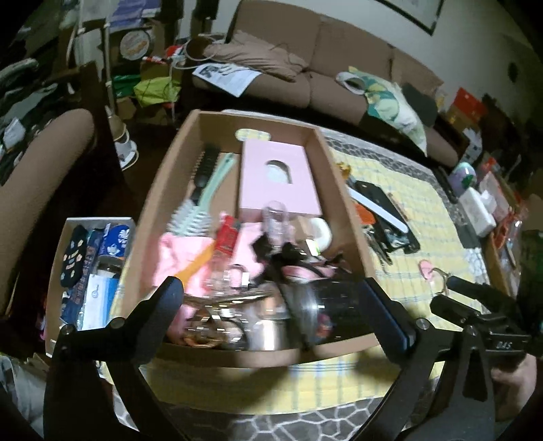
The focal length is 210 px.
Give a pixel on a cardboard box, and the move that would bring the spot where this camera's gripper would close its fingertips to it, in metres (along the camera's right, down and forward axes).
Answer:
(342, 190), offset (0.097, -0.073, 0.132)

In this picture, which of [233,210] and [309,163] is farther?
[309,163]

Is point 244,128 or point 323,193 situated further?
point 244,128

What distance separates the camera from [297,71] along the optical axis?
920mm

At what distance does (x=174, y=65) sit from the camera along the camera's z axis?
31.81 inches

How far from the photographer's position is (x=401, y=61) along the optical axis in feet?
3.380

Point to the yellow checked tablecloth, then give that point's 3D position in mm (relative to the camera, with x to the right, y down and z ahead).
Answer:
(424, 210), at (417, -24, 450)

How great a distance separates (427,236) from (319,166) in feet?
1.058

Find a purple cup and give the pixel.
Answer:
(465,176)

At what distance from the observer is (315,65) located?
46.08 inches

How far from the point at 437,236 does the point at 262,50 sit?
1.146 meters

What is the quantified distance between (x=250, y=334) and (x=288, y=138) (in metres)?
0.334

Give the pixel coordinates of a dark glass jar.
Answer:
(326,305)

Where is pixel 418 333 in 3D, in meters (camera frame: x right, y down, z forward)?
(0.058, 0.044, 0.057)

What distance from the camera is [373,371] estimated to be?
0.198 meters

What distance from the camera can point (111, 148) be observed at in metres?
0.625

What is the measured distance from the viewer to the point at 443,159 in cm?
106.2

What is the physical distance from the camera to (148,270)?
161 mm

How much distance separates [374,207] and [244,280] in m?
0.286

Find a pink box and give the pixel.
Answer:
(275, 180)

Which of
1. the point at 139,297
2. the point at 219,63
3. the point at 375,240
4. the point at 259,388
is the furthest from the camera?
the point at 219,63

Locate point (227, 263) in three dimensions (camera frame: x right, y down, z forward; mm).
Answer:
(-41, 43, 198)
